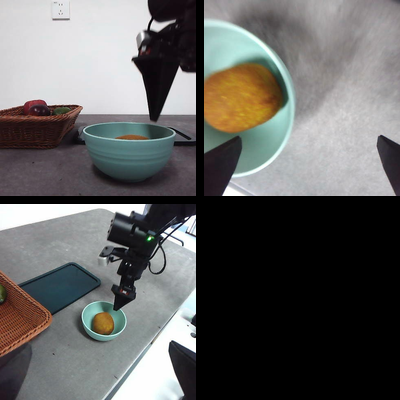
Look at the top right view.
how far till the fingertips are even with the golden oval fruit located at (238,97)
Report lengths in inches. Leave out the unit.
1.2
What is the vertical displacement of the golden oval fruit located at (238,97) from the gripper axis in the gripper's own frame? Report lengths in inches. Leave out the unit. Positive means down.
-0.8
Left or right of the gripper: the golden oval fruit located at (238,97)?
left
